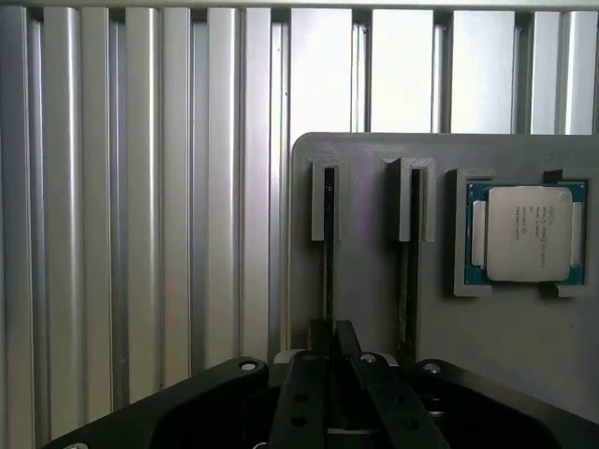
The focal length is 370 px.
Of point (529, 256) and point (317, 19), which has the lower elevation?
point (317, 19)
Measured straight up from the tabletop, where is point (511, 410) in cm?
10.4 cm
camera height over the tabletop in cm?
18.4 cm
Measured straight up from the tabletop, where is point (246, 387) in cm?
8.9 cm
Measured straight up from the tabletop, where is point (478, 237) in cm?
2.1 cm
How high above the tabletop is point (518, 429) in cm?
10.6 cm
